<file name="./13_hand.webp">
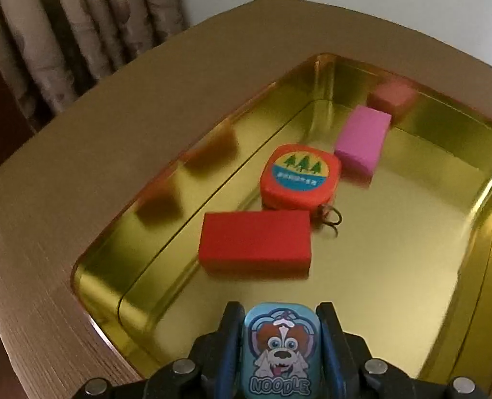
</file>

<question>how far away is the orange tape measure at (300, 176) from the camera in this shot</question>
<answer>16.7 centimetres</answer>
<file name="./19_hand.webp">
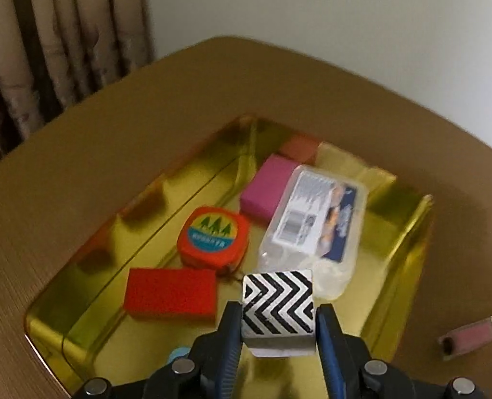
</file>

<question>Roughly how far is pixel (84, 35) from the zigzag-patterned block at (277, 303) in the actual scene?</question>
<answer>75.8 centimetres</answer>
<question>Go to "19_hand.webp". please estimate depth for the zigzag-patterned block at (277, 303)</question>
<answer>11.2 centimetres</answer>
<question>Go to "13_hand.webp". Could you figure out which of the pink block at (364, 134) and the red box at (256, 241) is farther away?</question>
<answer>The pink block</answer>
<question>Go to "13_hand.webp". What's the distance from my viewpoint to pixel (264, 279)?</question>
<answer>15.0 centimetres</answer>
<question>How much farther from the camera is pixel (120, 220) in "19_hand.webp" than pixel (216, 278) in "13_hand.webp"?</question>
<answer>5.3 centimetres</answer>
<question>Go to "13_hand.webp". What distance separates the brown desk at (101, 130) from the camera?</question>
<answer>26.8 centimetres</answer>
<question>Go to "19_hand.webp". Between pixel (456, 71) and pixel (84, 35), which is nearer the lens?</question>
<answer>Pixel (456, 71)</answer>
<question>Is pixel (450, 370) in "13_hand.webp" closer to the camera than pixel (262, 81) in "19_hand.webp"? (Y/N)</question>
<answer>Y</answer>
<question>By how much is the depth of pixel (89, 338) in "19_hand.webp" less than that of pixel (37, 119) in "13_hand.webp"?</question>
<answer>39.6 centimetres</answer>
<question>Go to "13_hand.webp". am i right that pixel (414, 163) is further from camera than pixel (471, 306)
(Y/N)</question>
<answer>Y</answer>
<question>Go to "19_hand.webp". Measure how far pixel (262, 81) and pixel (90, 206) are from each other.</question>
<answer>28.2 centimetres</answer>
